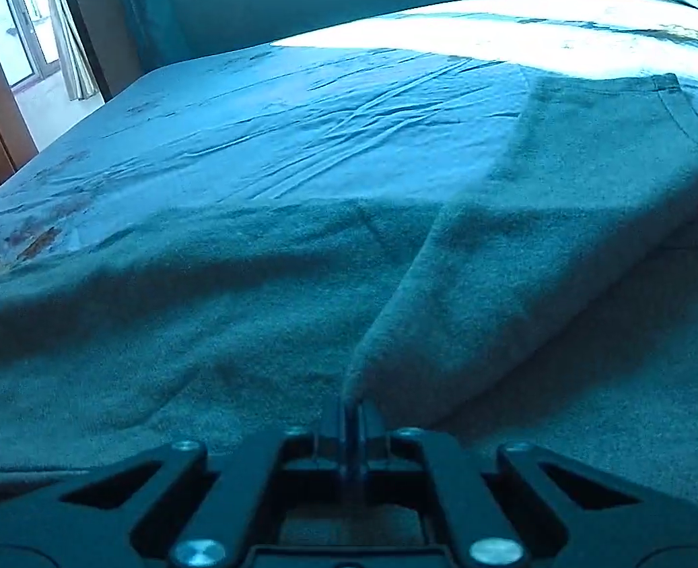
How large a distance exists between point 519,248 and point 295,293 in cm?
10.7

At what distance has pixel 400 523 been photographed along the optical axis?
12.7 centimetres

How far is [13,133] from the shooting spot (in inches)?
81.52

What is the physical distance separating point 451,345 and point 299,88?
552 millimetres

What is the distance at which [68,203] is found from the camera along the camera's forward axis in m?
0.551

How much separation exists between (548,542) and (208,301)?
0.699 feet

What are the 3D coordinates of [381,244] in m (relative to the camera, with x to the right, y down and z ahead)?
(0.016, -0.020, 0.251)

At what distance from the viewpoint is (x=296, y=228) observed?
10.71 inches

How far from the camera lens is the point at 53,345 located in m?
0.228

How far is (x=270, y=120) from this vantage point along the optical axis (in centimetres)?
53.1

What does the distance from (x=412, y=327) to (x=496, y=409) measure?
0.040 meters

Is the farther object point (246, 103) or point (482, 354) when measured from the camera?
point (246, 103)

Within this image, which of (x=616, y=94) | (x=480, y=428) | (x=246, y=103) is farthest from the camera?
(x=246, y=103)

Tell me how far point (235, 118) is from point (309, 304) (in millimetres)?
437

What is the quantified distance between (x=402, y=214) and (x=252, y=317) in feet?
0.313

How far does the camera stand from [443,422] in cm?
15.5

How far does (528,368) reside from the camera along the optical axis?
0.175 meters

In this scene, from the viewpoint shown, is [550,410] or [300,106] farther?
[300,106]

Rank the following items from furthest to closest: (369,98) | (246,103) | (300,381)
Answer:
(246,103) > (369,98) > (300,381)

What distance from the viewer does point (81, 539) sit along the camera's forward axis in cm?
5.5

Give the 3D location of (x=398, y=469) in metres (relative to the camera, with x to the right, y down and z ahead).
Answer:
(0.010, 0.036, 0.092)

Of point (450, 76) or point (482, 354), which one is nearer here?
point (482, 354)

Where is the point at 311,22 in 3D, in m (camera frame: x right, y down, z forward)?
(-0.130, -0.895, 1.555)
